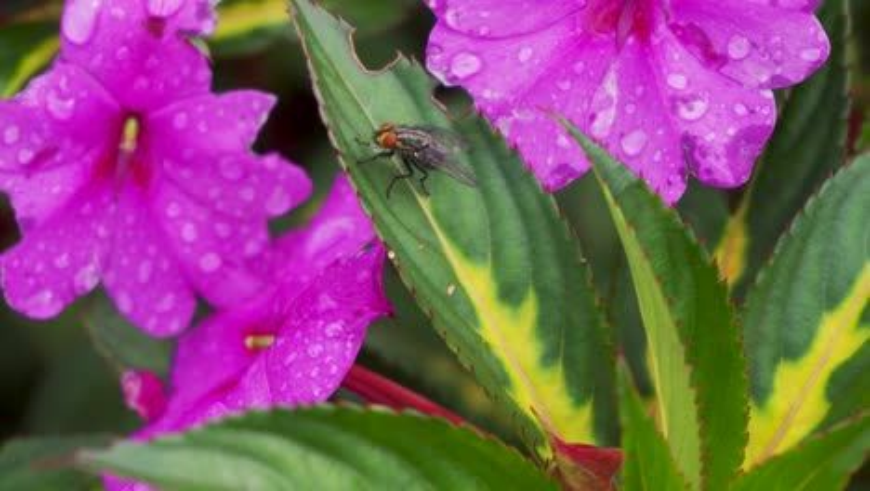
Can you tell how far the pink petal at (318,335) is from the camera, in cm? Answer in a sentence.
The estimated depth of the pink petal at (318,335) from the camera is 19.7 centimeters.

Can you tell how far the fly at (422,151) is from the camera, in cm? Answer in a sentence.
The estimated depth of the fly at (422,151) from the camera is 19.6 centimeters.

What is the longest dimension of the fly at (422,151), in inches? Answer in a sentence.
The length of the fly at (422,151) is about 0.4 inches.

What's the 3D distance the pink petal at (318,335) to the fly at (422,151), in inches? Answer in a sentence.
Measured in 3D, the distance from the pink petal at (318,335) to the fly at (422,151) is 0.7 inches.

